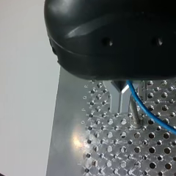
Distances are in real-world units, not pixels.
A straight line from the spot at pixel column 70, row 92 to the spot at pixel column 64, row 127 would be 0.059 metres long.
The direct distance between the spot at pixel column 41, row 51 and the thin post near column 134, row 114 works out to 0.223 metres.
Of the spot at pixel column 64, row 127 and the spot at pixel column 9, row 14, the one with the larger depth is the spot at pixel column 9, row 14.
distance from the spot at pixel column 96, row 163 to the spot at pixel column 75, row 135 is roughly 0.053 metres
When the thin post near column 134, row 114 and the spot at pixel column 70, row 92 are compared by distance to the camera, the closer is the thin post near column 134, row 114.
The 3D distance between the spot at pixel column 4, row 91 and the spot at pixel column 9, row 14 comes to 0.182 metres.
The camera is separated from the spot at pixel column 96, row 163 by 0.316 metres.
As for the spot at pixel column 4, row 91 and the spot at pixel column 75, row 135, the farther away is the spot at pixel column 4, row 91.
